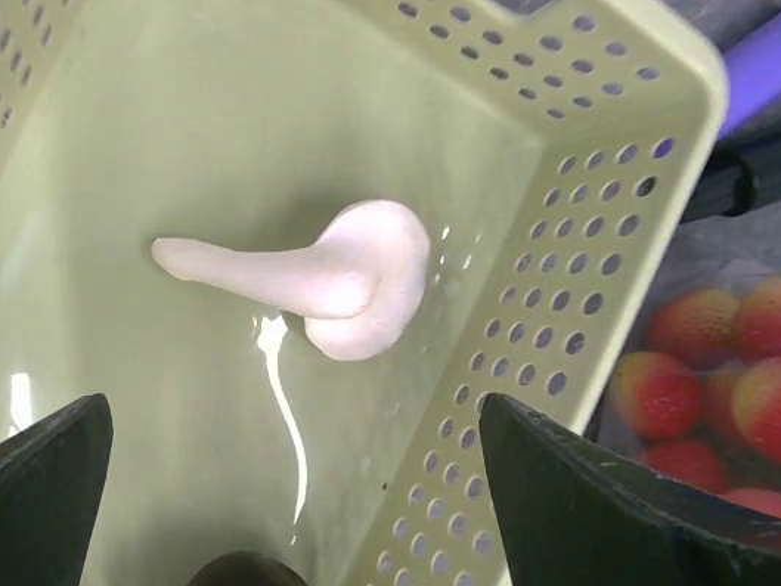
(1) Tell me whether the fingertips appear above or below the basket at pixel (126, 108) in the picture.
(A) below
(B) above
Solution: (A) below
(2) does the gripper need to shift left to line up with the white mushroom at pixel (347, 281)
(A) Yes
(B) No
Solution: (B) No
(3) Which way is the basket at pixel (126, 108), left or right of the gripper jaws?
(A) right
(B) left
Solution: (B) left
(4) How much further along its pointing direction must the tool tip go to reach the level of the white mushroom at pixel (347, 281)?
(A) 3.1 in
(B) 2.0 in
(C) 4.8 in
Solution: (A) 3.1 in
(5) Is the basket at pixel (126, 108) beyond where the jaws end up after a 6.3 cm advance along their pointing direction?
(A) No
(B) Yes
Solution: (B) Yes
